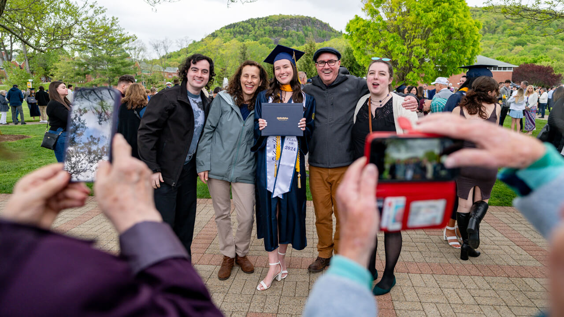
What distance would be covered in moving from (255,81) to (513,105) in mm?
13463

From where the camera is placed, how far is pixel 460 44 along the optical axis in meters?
24.1

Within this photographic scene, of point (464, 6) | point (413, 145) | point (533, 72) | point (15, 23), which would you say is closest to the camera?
point (413, 145)

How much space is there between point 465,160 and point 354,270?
37 centimetres

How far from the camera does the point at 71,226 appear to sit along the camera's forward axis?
5094mm

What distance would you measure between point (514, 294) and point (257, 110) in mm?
3138

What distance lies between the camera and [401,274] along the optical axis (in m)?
3.70

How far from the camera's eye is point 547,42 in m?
66.1

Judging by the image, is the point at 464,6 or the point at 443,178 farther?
the point at 464,6

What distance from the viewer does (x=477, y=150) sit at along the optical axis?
799 mm

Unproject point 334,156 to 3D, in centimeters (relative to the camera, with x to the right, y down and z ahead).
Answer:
(56, -3, 362)

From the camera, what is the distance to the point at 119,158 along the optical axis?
0.84 metres

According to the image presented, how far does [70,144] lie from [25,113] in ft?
88.7

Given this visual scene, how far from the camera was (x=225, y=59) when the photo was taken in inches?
2635

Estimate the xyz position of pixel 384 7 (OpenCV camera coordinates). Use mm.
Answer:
(7562, -11187, 24859)

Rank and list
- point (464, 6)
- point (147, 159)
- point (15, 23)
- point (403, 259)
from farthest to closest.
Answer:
point (464, 6) > point (15, 23) > point (403, 259) > point (147, 159)

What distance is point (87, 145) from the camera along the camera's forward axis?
1.30 m

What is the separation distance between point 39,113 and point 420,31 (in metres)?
25.0

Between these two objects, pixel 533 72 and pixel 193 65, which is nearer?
pixel 193 65

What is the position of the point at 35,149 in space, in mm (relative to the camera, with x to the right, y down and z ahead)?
(-7359, -282, 9992)

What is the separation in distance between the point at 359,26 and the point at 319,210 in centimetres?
2438

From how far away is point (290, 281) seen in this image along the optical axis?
3.61 metres

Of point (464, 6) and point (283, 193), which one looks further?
point (464, 6)
